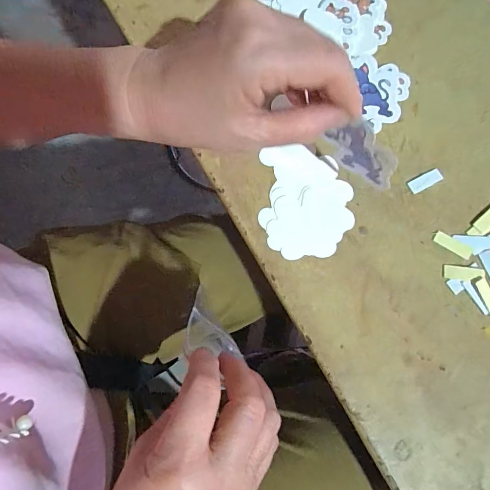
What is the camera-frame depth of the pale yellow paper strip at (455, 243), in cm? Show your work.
Opposite edges: (434, 235), (472, 255)
Physical size across the view ~ 3.2 cm
Size in the image = sqrt((472 - 434)**2 + (255 - 235)**2) = 43 px
Focal length ~ 360 px
Distance = focal length * physical size / size in the image = 360 * 3.2 / 43 = 26.8 cm
